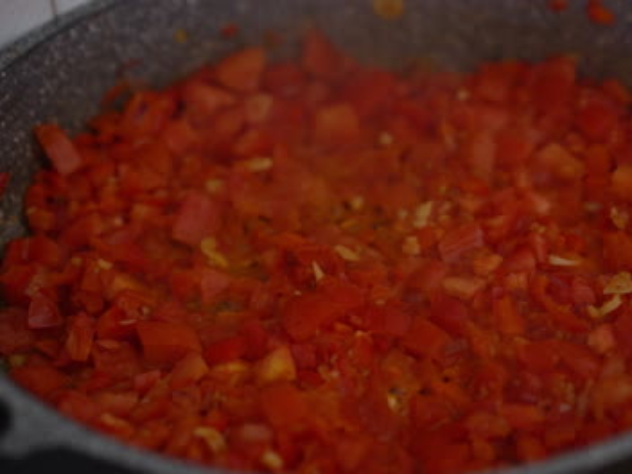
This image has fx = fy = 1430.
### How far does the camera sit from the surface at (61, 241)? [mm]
Roughly 469 mm.

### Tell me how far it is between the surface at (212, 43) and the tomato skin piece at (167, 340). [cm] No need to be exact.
Somewhere around 13 cm.

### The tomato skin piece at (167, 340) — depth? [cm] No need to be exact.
Around 43 cm.

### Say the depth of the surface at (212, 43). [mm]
It's about 516 mm away.

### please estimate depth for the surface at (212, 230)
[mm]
Around 478 mm.

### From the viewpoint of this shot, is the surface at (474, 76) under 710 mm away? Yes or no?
yes

